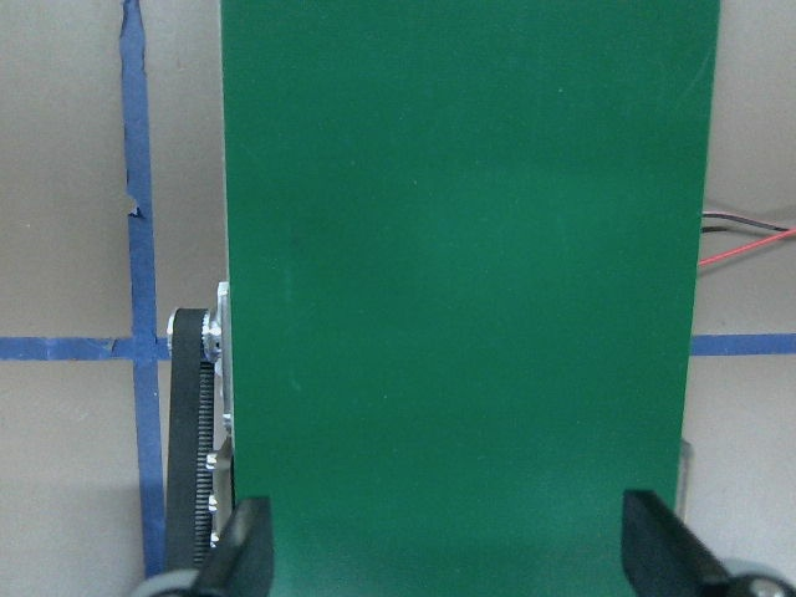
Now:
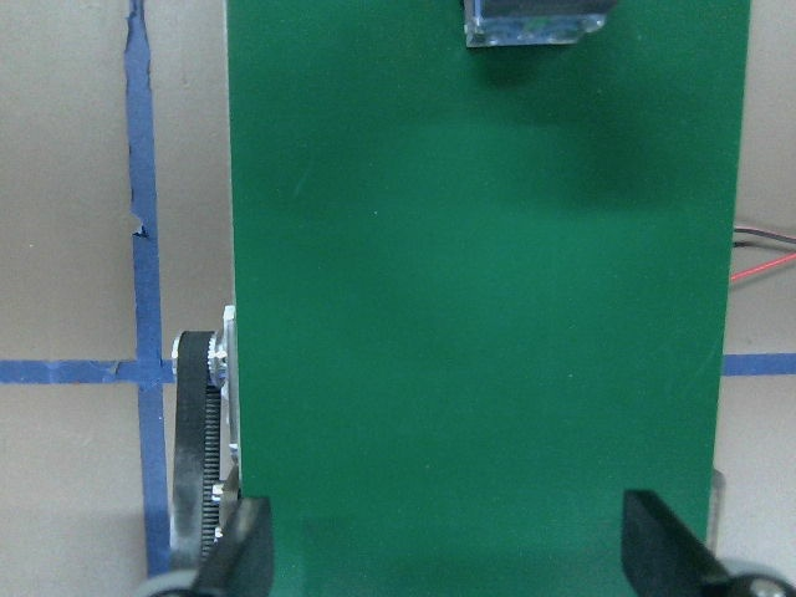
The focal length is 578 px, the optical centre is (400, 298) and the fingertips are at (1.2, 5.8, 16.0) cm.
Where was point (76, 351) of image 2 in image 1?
[73, 329]
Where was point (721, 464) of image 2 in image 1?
[690, 434]
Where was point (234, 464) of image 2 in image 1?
[227, 435]
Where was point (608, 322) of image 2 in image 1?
[588, 304]
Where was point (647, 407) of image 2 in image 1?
[622, 386]
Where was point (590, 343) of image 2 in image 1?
[572, 325]
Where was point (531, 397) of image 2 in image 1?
[518, 378]
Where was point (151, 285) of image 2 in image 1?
[146, 264]
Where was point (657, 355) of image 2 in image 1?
[634, 337]
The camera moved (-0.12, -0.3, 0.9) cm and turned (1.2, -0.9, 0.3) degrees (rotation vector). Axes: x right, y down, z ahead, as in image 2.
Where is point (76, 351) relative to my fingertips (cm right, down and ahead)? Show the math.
In image 1: (73, 329)
Lens distortion: small
Corrected for the turn = (73, 329) rotated by (-1.2, 0.9, -0.3) degrees = (85, 343)
Parallax in x = 85 - 76 = 9 px, too small to triangulate
Depth by eye ~ 23.8 cm
Right of the camera = (x - centre x) * depth / focal length = (76 - 400) * 23.8 / 578 = -13.3 cm
Down from the camera = (y - centre y) * depth / focal length = (351 - 298) * 23.8 / 578 = 2.2 cm
From the fingertips = (right, down, depth) - fingertips = (-13.3, 2.2, 23.8) - (1.2, 5.8, 16.0) = (-14.5, -3.6, 7.8) cm
Between the fingers? no
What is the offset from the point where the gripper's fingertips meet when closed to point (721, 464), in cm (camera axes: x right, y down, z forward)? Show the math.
In image 1: (690, 434)
Lens distortion: small, but the parallax is too slight for a reliable depth
Depth by eye ~ 26.8 cm
Right of the camera = (x - centre x) * depth / focal length = (721 - 400) * 26.8 / 578 = 14.9 cm
Down from the camera = (y - centre y) * depth / focal length = (464 - 298) * 26.8 / 578 = 7.7 cm
From the fingertips = (right, down, depth) - fingertips = (14.9, 7.7, 26.8) - (1.2, 5.8, 16.0) = (13.7, 1.9, 10.8) cm
Between the fingers? no
